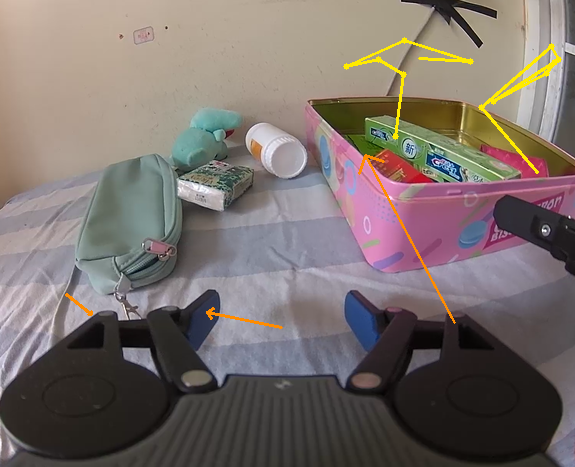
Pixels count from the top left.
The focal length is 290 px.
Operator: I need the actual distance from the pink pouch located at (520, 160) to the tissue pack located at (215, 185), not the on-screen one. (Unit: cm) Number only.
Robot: 34.0
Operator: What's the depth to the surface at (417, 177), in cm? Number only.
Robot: 21.8
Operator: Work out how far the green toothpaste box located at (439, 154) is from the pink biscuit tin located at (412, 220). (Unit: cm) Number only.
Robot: 12.3
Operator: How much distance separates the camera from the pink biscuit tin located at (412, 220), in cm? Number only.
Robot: 17.2
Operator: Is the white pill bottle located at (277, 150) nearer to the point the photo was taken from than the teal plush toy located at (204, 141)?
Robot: yes
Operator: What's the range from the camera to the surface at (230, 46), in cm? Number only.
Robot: 36.2
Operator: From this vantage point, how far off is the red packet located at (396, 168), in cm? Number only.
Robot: 23.9
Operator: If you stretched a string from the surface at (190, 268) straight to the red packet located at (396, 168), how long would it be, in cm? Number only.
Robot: 19.7
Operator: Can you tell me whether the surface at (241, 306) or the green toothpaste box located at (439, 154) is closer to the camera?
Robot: surface at (241, 306)
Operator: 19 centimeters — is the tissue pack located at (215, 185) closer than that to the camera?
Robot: no
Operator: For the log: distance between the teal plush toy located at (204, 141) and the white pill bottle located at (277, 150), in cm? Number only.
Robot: 11.3
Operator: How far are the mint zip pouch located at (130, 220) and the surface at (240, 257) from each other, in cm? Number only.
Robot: 12.0
